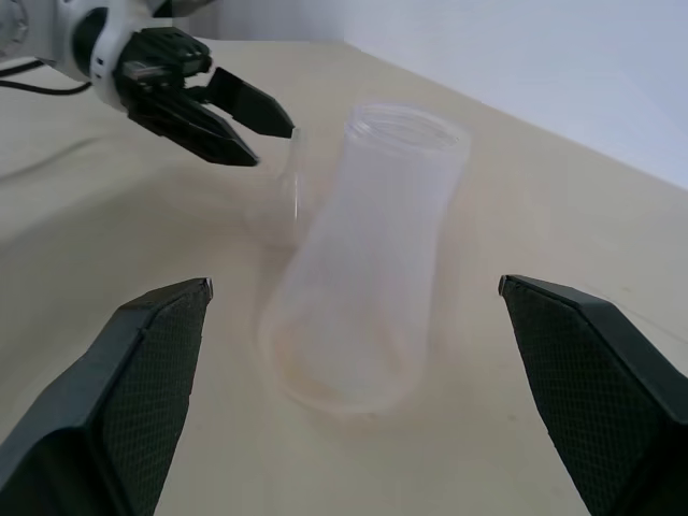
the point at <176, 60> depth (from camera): 0.24 m
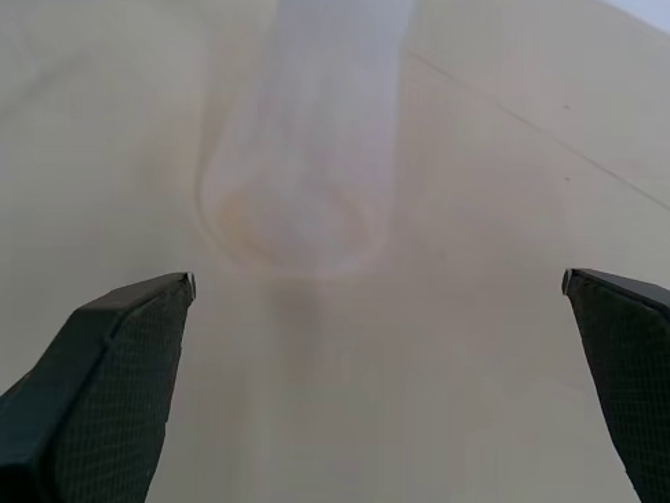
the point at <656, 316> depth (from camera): 0.07 m
